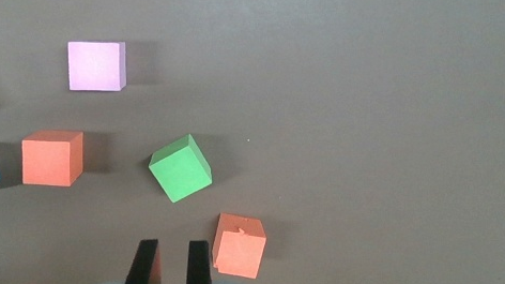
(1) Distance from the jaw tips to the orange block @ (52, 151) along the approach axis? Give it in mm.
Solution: 363 millimeters
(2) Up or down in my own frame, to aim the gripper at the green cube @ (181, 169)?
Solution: down
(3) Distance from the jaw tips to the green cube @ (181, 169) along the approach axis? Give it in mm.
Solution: 365 millimeters
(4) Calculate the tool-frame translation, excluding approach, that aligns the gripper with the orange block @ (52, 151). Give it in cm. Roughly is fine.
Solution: 18 centimeters to the left / 4 centimeters down
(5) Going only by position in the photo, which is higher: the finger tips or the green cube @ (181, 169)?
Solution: the green cube @ (181, 169)
